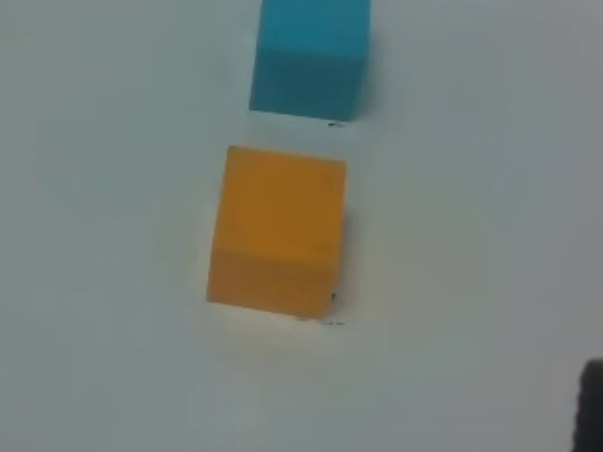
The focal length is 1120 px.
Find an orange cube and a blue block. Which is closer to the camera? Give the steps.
Orange cube: pixel (277, 227), depth ≈ 35.0 cm
Blue block: pixel (314, 15), depth ≈ 39.9 cm
Depths: 35.0 < 39.9
Answer: orange cube
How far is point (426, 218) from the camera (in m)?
0.402
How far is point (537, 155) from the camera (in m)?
0.423
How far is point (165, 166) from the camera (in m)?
0.409
